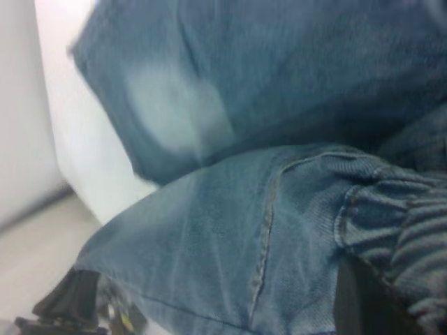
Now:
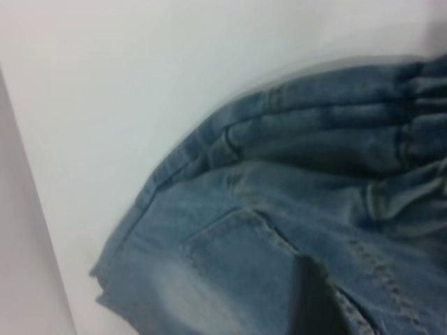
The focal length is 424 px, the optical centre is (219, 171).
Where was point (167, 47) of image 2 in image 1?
out of view
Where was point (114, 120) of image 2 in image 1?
out of view
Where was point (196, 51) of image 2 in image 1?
out of view
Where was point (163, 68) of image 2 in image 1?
out of view
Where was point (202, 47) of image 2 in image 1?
out of view
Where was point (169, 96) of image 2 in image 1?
out of view
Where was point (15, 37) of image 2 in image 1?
out of view
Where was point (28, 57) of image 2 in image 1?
out of view
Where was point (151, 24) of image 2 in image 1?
out of view
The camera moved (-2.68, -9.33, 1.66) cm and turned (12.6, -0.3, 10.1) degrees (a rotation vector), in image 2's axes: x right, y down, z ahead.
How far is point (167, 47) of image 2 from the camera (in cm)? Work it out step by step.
Same point in image 1: out of view, so can't triangulate
Depth ≈ 20.8 cm
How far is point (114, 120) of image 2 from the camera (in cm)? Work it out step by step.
Same point in image 1: out of view, so can't triangulate
Depth ≈ 27.4 cm
